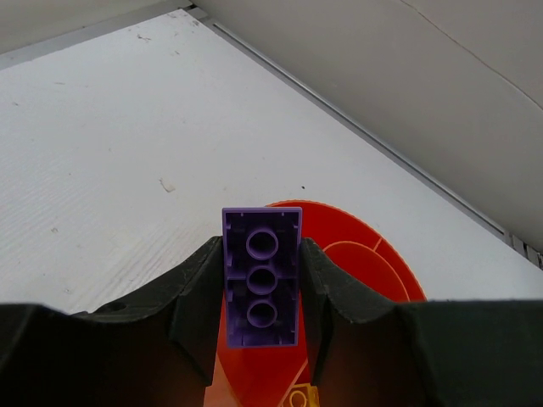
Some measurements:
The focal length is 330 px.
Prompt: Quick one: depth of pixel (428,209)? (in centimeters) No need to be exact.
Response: I'd estimate 46 cm.

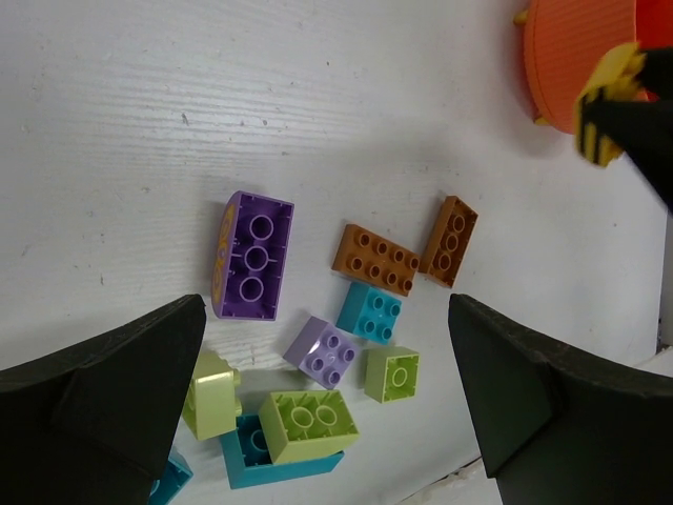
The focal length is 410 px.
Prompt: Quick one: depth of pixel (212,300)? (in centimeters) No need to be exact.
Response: I'd estimate 21 cm.

